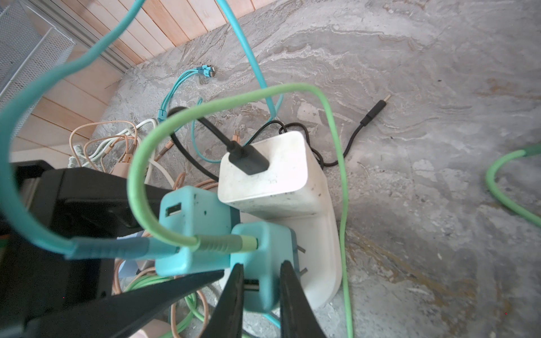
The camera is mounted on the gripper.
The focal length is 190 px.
whats the distance to the white adapter near (284, 195) from the gripper fingers
No need to be exact. around 39 mm
Check the distance from my fingertips to the teal plug near (262, 262). No need to be exact. around 8 mm
